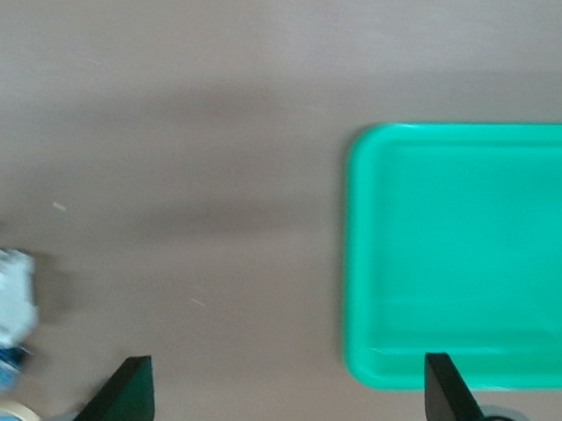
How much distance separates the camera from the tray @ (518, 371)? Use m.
0.449 meters

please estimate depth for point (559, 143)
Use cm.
39.2 centimeters

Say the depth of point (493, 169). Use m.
0.407 meters

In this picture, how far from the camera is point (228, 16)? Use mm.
386 millimeters

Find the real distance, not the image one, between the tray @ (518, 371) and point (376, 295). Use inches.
6.4 inches

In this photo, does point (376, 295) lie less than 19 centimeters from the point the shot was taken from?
no

